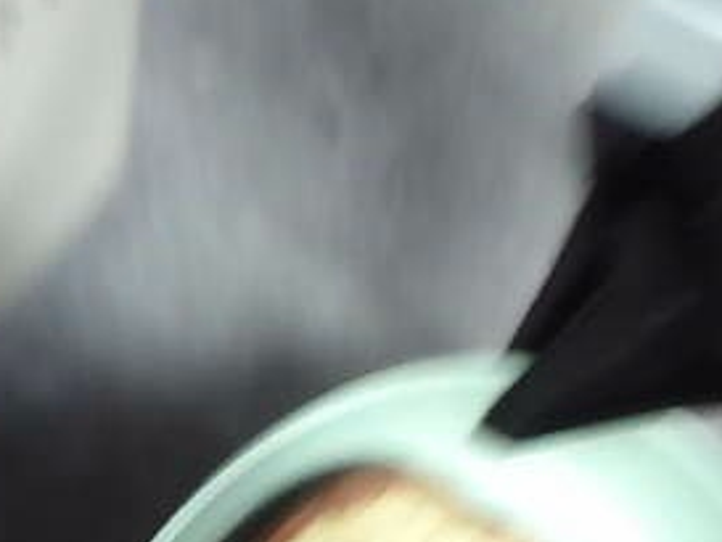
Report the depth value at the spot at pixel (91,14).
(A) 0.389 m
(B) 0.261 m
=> (B)
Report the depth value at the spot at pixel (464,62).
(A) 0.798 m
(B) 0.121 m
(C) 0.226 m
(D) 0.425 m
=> (D)
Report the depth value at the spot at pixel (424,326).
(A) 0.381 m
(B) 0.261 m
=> (A)
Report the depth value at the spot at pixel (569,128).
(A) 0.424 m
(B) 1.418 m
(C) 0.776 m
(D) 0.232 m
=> (A)
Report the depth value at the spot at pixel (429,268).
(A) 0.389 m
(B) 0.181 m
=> (A)
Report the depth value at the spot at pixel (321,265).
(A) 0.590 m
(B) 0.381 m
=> (B)
